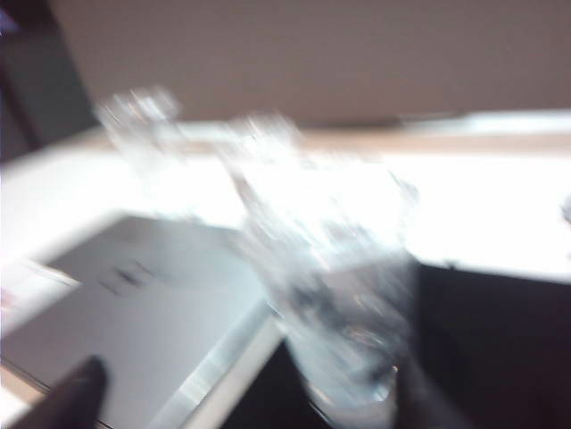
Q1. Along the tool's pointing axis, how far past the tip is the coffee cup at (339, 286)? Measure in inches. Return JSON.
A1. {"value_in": 2.9}

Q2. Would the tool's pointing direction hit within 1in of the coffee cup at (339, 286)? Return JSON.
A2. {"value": false}

